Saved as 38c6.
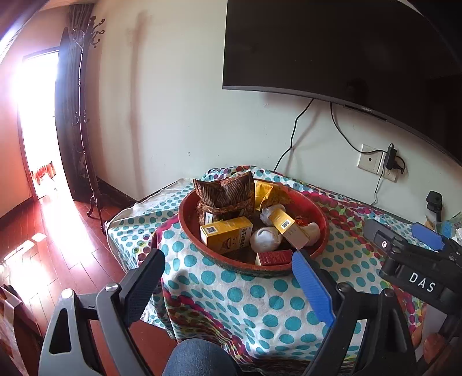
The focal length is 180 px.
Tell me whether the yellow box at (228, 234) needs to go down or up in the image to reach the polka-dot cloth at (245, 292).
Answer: down
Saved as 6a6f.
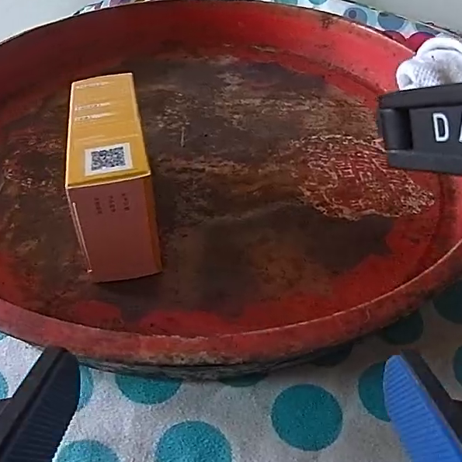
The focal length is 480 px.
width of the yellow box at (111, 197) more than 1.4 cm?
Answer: Yes
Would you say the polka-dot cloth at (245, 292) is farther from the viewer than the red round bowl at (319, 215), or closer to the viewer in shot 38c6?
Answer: closer
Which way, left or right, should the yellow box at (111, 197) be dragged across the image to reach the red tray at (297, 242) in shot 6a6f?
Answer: right
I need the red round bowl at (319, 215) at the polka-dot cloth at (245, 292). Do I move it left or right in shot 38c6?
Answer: left
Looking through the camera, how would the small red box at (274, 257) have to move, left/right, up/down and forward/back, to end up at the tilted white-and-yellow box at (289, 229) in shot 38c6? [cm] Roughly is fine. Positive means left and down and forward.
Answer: (-2, -5, 1)
